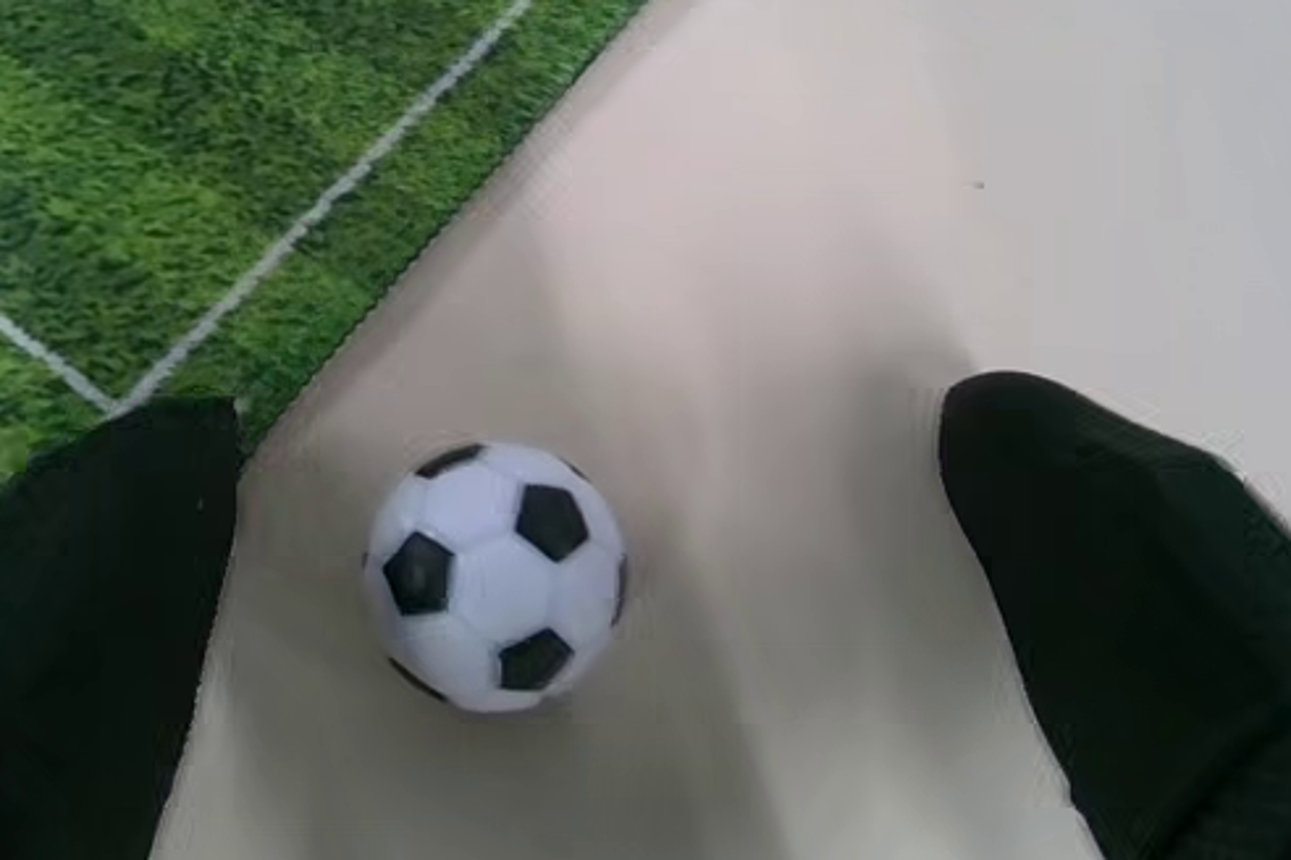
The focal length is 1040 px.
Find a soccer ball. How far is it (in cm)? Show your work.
Pixel: (494, 578)
Endpoints: (452, 449), (542, 697)
Span in pixels = sqrt((542 - 452)^2 + (697 - 449)^2) = 264 px
Physical span ≈ 2.3 cm
Distance from the camera = focal length * physical span / span in pixels = 1040 * 2.3 / 264 = 9.1 cm
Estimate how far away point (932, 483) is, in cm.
10.6
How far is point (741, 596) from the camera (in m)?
0.102
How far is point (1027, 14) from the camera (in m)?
0.134
